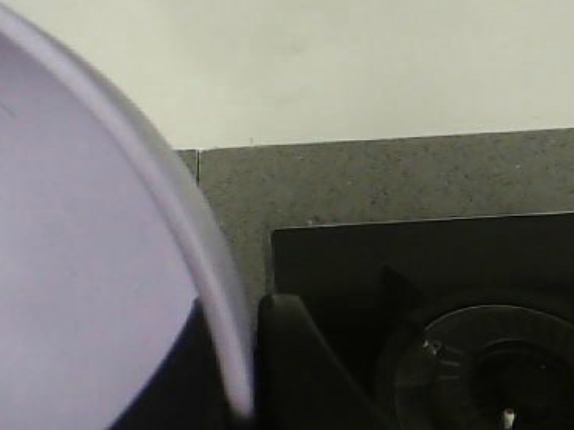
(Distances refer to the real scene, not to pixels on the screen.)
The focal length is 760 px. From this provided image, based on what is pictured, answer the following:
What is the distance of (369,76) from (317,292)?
0.191 m

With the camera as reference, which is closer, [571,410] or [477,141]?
[571,410]

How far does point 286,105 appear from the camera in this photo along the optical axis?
641mm

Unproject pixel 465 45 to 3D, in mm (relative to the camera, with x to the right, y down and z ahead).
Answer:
(141, -135, 607)

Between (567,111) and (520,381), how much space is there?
0.285 metres

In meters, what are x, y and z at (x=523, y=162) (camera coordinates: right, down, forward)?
(0.193, -0.043, 0.635)

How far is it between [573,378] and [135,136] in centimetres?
43.2

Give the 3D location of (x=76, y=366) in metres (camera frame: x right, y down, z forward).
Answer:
(-0.041, 0.030, 0.153)

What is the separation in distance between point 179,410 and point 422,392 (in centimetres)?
41.0

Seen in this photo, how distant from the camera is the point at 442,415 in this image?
45.5 centimetres

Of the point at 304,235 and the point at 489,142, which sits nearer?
the point at 304,235

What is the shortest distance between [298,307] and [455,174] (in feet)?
1.753

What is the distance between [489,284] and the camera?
547mm

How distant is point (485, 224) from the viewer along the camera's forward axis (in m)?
0.588

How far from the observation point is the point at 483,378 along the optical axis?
47.0 cm

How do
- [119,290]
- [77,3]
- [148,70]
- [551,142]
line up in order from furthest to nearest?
[551,142] > [148,70] > [77,3] > [119,290]

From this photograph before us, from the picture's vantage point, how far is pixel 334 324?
0.529 m

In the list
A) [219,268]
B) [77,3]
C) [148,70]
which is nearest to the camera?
[219,268]

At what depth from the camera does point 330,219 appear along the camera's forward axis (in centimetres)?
59.9

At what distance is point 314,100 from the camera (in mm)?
640

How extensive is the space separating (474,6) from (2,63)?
50.9 centimetres

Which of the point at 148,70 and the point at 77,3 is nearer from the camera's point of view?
the point at 77,3

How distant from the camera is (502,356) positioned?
0.481 m
